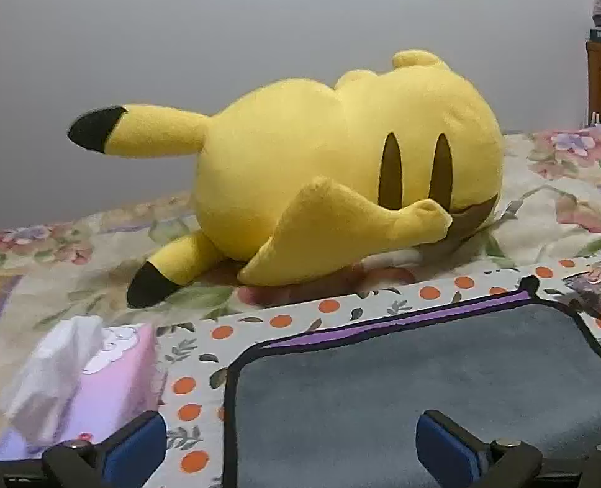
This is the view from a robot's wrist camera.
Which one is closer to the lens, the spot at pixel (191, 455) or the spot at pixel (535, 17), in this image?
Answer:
the spot at pixel (191, 455)
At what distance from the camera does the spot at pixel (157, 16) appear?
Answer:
roughly 1331 mm
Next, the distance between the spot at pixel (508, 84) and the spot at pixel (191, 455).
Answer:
roughly 1708 mm
